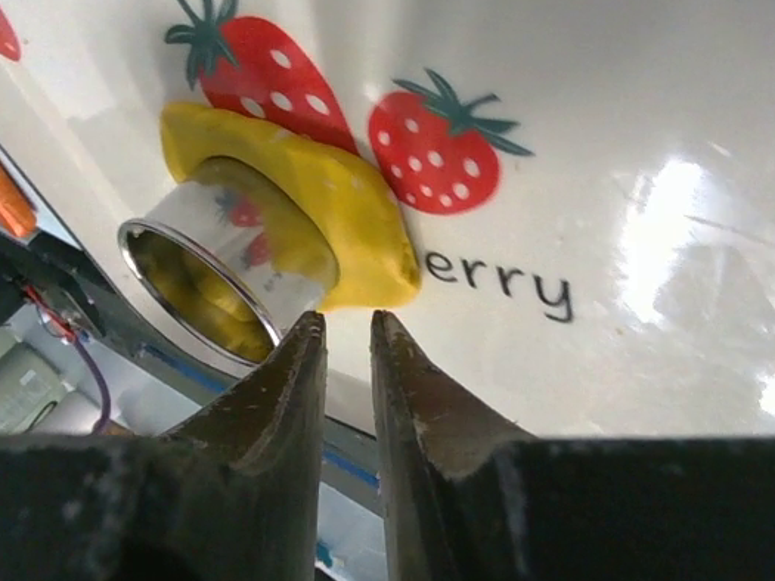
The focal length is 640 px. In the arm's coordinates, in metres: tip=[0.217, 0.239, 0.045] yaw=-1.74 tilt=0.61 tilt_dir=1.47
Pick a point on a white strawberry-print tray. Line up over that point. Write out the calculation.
White strawberry-print tray: pixel (642, 80)
Spot straight below the gripper: (410, 245)
Offset right in the image ≈ 0.035 m
Offset up in the image ≈ 0.066 m
Image right, in the arm's axes = (cos(yaw), sin(yaw)) = (cos(-1.74), sin(-1.74)) = (-0.168, -0.986)
Image up, in the arm's axes = (-sin(yaw), cos(yaw)) = (0.986, -0.168)
Move = offset right × image right + offset up × image up = 0.035 × (-0.168, -0.986) + 0.066 × (0.986, -0.168) = (0.059, -0.046) m
New position = tip + move = (0.217, 0.239) + (0.059, -0.046) = (0.276, 0.193) m
Length of the move = √(0.059² + (-0.046)²) = 0.075 m
Lined up already (within 0.02 m)? 0.075 ≥ 0.02, so no
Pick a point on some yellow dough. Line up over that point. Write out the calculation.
Yellow dough: pixel (325, 179)
Spot straight below the gripper: (410, 245)
Offset right in the image ≈ -0.025 m
Offset up in the image ≈ 0.013 m
Image right, in the arm's axes = (cos(yaw), sin(yaw)) = (cos(-1.74), sin(-1.74)) = (-0.168, -0.986)
Image up, in the arm's axes = (-sin(yaw), cos(yaw)) = (0.986, -0.168)
Move = offset right × image right + offset up × image up = -0.025 × (-0.168, -0.986) + 0.013 × (0.986, -0.168) = (0.017, 0.022) m
New position = tip + move = (0.217, 0.239) + (0.017, 0.022) = (0.234, 0.261) m
Length of the move = √(0.017² + 0.022²) = 0.028 m
Lined up already (within 0.02 m)? 0.028 ≥ 0.02, so no
